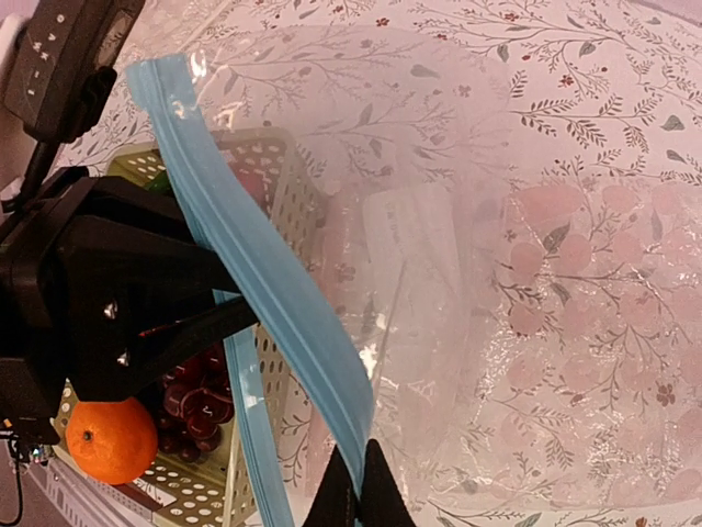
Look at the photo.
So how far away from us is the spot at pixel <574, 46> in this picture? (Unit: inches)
~11.8 in
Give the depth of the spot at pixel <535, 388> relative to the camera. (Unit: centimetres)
~23.5 cm
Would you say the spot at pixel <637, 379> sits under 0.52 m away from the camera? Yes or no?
Yes
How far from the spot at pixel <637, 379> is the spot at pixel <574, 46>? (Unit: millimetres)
~324 mm
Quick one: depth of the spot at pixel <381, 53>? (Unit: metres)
~0.353 m
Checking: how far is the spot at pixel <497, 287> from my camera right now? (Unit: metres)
~0.262 m
